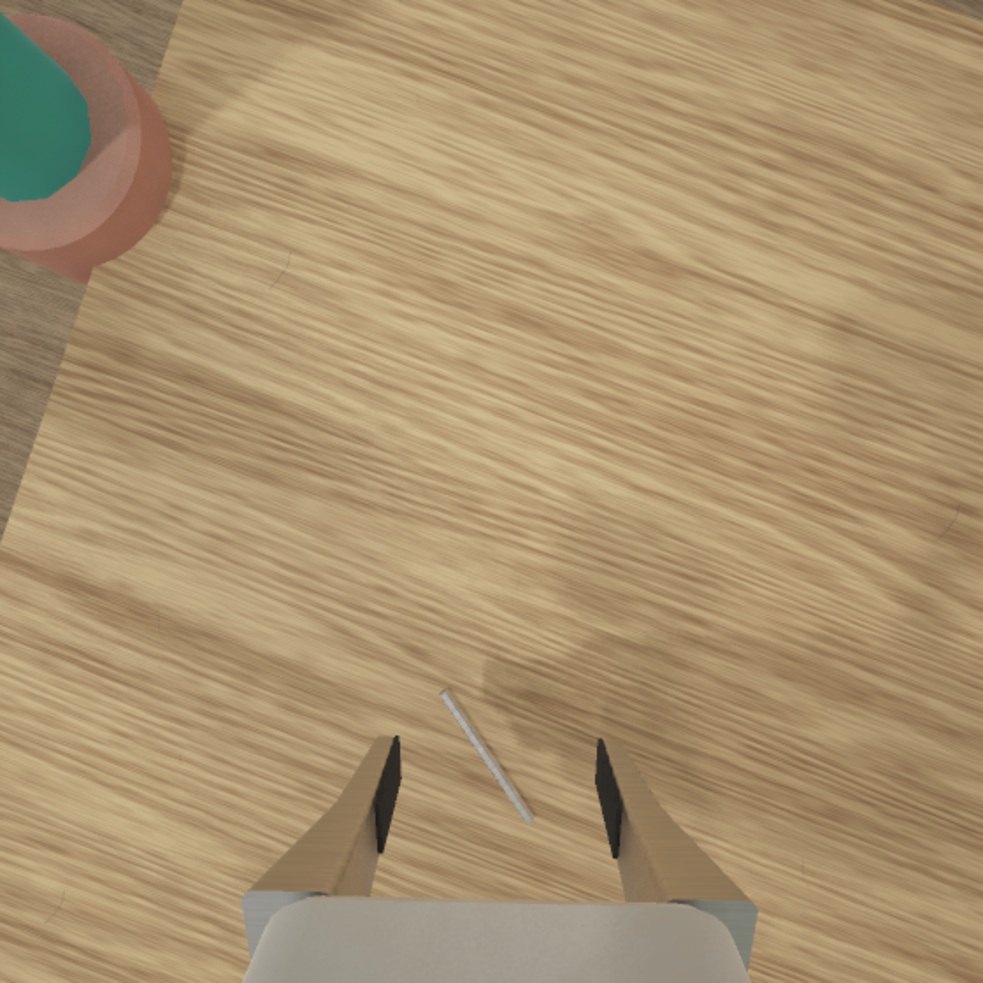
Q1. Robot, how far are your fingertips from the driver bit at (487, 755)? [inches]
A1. 2.4

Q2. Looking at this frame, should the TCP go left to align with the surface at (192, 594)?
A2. yes

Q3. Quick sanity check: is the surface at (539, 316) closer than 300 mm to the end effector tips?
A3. yes

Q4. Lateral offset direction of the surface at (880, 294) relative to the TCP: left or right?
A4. right

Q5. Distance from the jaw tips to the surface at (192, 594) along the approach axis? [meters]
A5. 0.062

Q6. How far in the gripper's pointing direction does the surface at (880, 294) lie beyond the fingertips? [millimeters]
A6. 87

